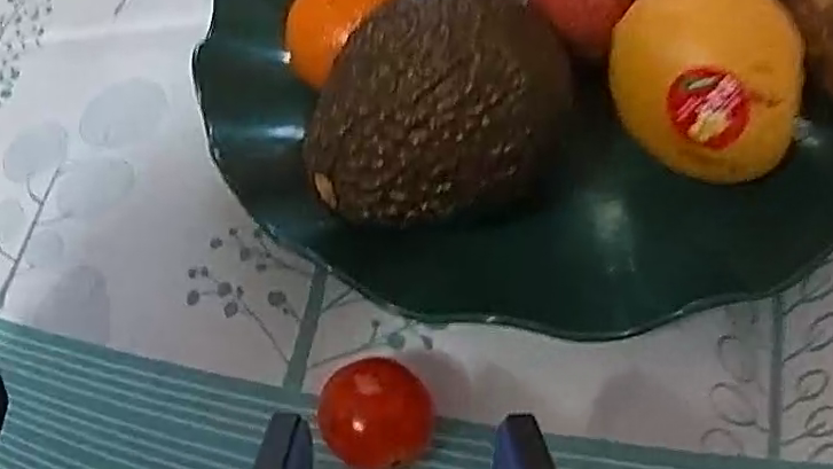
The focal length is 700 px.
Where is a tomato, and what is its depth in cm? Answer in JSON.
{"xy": [376, 412], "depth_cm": 15.7}
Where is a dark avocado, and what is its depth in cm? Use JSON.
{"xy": [446, 95], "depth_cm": 15.0}
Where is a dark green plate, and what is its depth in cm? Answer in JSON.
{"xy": [625, 245], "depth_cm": 17.9}
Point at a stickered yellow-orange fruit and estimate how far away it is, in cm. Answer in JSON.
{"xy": [707, 60], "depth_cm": 14.8}
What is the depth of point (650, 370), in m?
0.169
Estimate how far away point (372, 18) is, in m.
0.165
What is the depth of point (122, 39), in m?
0.286
